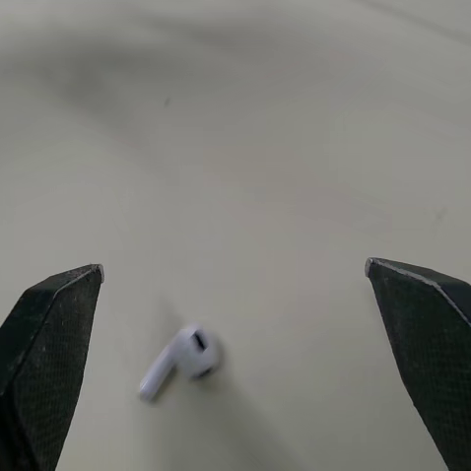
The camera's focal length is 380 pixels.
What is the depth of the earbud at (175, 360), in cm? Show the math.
Actual size ≈ 2.8 cm
Edge pixels: (144, 376), (217, 340)
Apparent size = √((217 - 144)² + (376 - 340)²) = 81 px
Depth = focal length · actual size / apparent size = 380 · 2.8 / 81 = 13.1 cm
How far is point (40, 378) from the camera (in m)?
0.065
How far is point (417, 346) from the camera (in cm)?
7.9
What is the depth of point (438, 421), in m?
0.072
